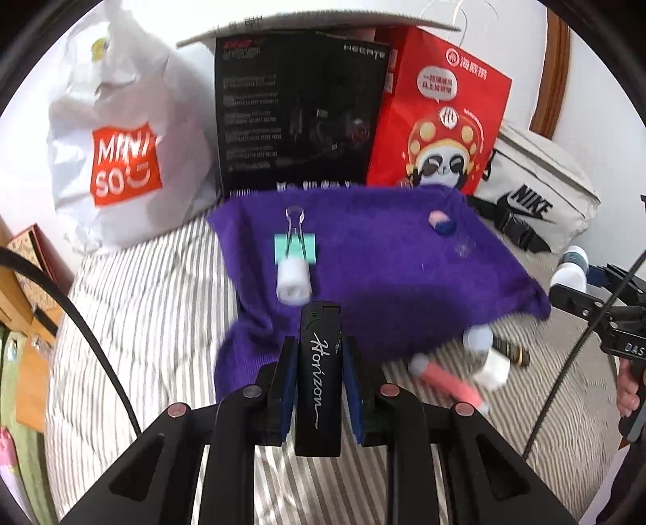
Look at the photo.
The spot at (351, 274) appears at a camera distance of 0.247 meters.
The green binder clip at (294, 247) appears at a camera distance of 0.245 meters.
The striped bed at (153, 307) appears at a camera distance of 0.205 meters.
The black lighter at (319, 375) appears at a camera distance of 0.108 meters.
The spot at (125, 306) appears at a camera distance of 0.198 meters.
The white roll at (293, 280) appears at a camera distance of 0.201 meters.
